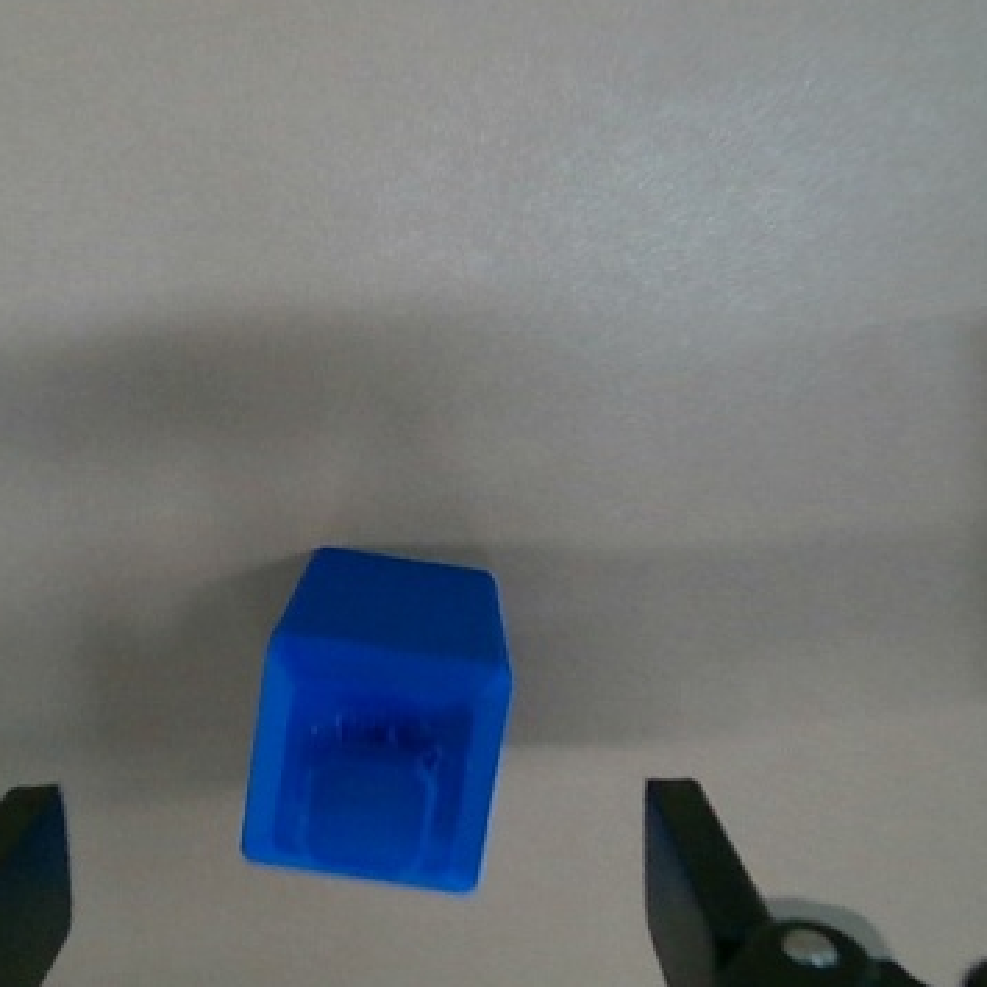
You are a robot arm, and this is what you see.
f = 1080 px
Operator: From this photo, how wide is the small bright-blue plastic block at pixel (385, 693)? In meters, please. Round it. Answer in JSON.
Robot: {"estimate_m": 0.05}
Operator: Distance of the small bright-blue plastic block at pixel (385, 693) from the lens? In meters, please. Round it. Answer in JSON.
Robot: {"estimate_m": 0.20}
